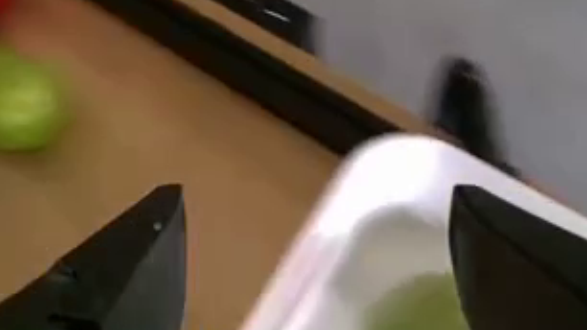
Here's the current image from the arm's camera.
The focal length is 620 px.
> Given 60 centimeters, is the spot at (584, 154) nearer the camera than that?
No.
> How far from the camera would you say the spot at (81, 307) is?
6 centimeters.
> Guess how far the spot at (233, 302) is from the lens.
28 centimeters.
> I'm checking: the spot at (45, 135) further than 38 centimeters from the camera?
No.
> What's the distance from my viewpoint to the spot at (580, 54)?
123 centimeters.
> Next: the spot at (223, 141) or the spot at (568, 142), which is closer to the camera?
The spot at (223, 141).
